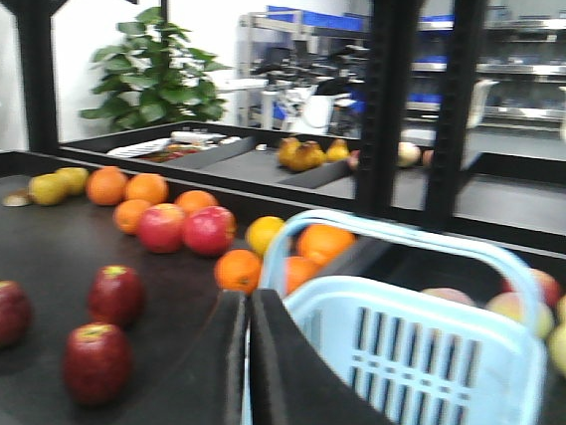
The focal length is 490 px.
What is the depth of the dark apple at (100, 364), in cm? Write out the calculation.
Physical size ~ 6.7 cm
Opposite edges: (63, 364), (131, 364)
Size in the image = 131 - 63 = 68 px
Distance from the camera = focal length * physical size / size in the image = 490 * 6.7 / 68 = 48.3 cm
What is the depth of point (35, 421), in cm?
49.0
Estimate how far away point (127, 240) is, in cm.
97.3
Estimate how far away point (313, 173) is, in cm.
137.4
